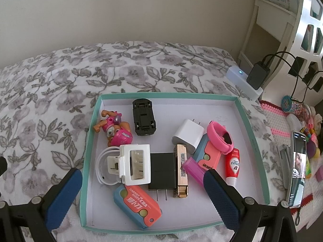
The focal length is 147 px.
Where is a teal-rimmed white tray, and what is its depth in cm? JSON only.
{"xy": [89, 161], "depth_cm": 21.3}
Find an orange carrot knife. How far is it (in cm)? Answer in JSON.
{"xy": [139, 206], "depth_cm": 17.3}
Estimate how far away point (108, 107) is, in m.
0.291
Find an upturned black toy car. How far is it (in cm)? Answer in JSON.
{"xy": [143, 116], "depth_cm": 24.5}
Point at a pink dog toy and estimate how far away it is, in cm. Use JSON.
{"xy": [115, 130], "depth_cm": 22.3}
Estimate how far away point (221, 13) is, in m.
0.367
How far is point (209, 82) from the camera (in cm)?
33.8
